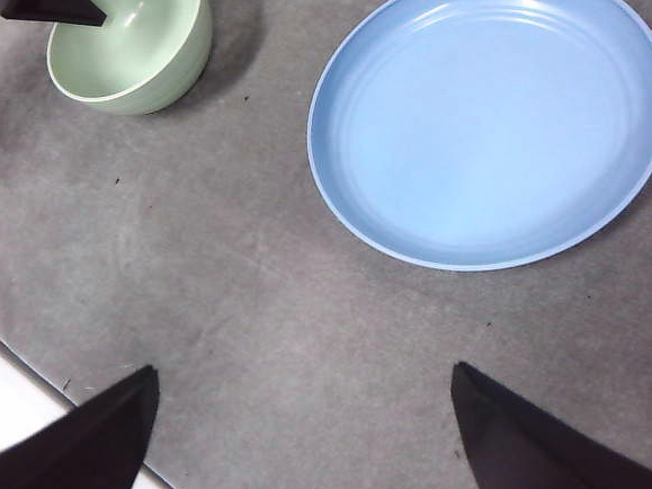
**Question:** Work out how far the gripper fingertips are from the blue plate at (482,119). Reply in plain English.
**Answer:** Measured at the fingertips, my distance to the blue plate is 248 mm.

**Question:** Tell me whether the green bowl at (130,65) is left or right of the end effector. Reply in plain English.
**Answer:** Horizontally, the green bowl is offset from the gripper to the left.

**Question:** Where does the green bowl lie vertically with respect to the gripper's line of approach, according to the wrist camera? Reply in plain English.
**Answer:** To line the gripper up with the green bowl in its own frame, it must move 68 mm up.

